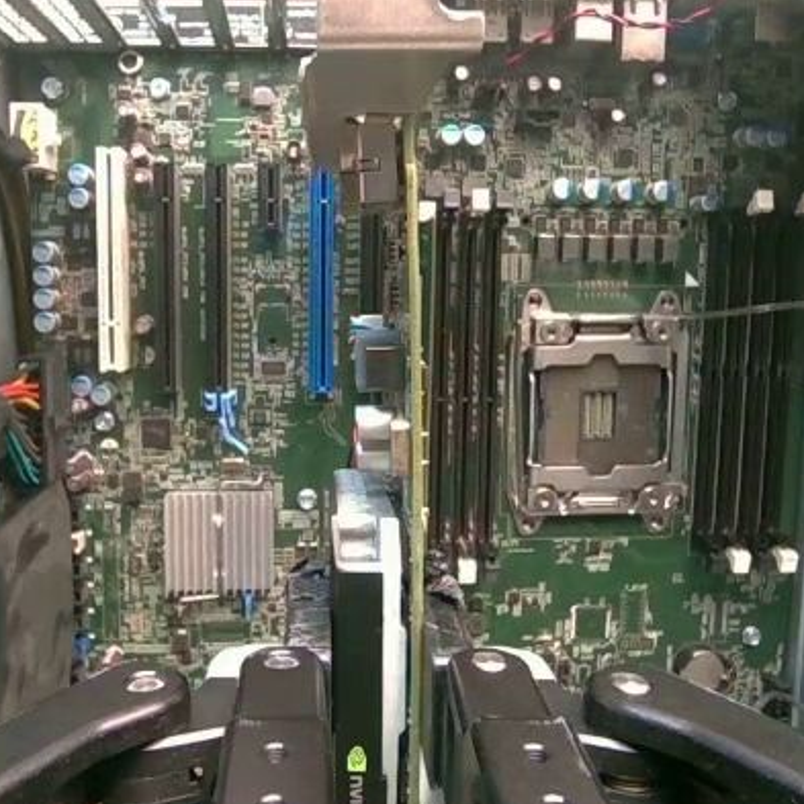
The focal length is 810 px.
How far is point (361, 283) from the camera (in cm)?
32.2
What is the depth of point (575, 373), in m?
0.331
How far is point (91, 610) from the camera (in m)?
0.333
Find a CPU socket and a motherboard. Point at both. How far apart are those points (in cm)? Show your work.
CPU socket: pixel (600, 399), depth ~ 33.3 cm
Motherboard: pixel (616, 211), depth ~ 32.7 cm
Difference across the image ~ 7.7 cm
Depth difference = 33.3 - 32.7 = 0.6 cm
Distance = sqrt(difference across the image**2 + depth difference**2) = sqrt(7.7**2 + 0.6**2) = 7.7 cm
